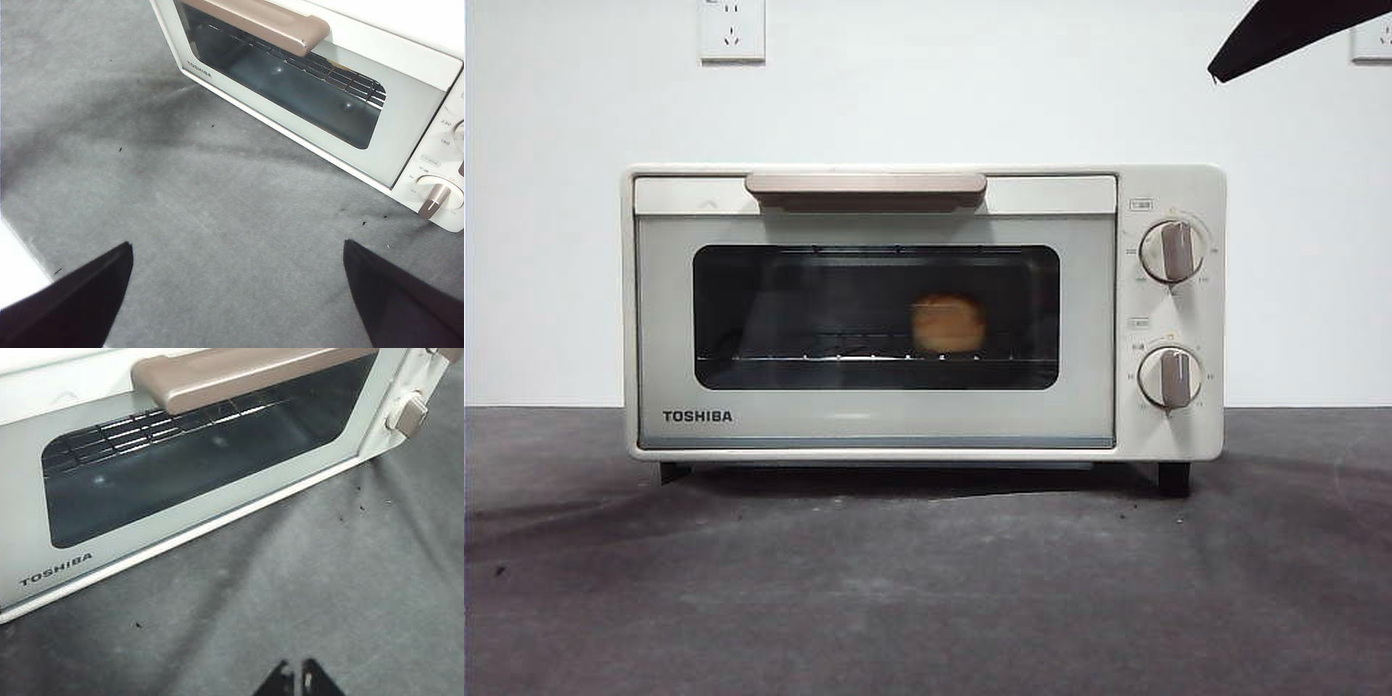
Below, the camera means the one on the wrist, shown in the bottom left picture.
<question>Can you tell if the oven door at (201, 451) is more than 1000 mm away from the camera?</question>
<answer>no</answer>
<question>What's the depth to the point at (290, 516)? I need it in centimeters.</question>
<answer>It's 47.1 cm away.</answer>
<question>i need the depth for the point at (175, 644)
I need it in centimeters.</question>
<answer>It's roughly 38.5 cm from the lens.</answer>
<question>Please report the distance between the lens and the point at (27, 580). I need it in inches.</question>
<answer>Somewhere near 13.2 in.</answer>
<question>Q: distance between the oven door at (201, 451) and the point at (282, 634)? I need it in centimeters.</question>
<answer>Somewhere around 16.1 cm.</answer>
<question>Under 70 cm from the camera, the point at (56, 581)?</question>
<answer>yes</answer>
